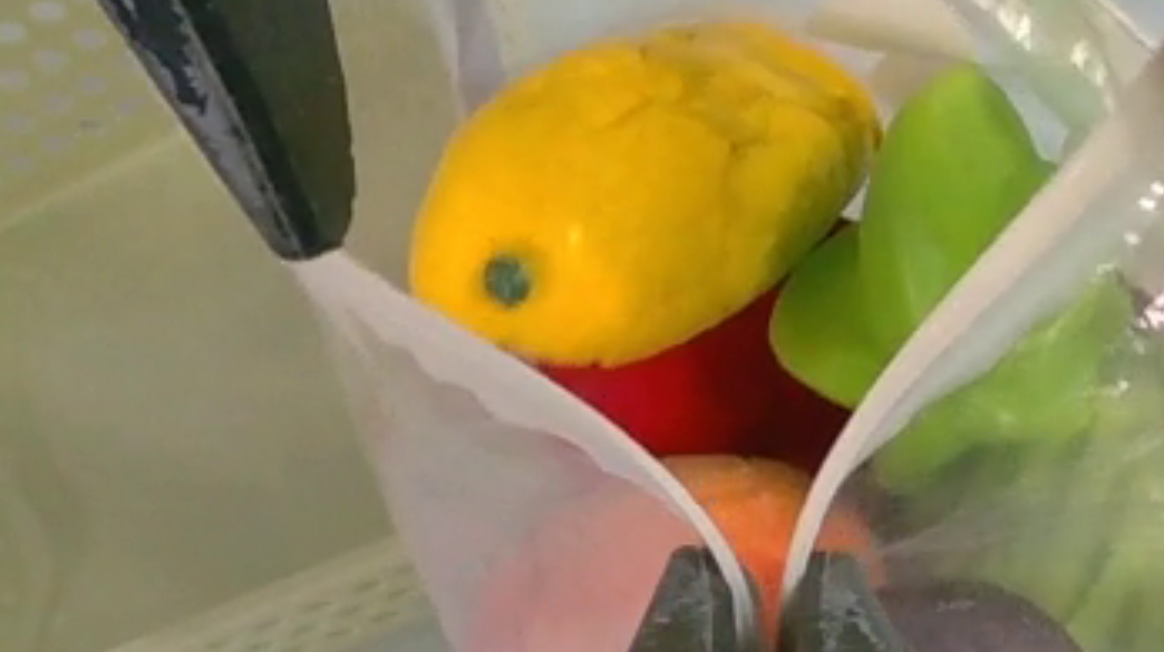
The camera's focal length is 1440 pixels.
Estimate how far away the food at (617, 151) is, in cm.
21.3
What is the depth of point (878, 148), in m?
0.214
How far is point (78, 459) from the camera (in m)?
0.462
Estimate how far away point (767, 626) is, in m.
0.124
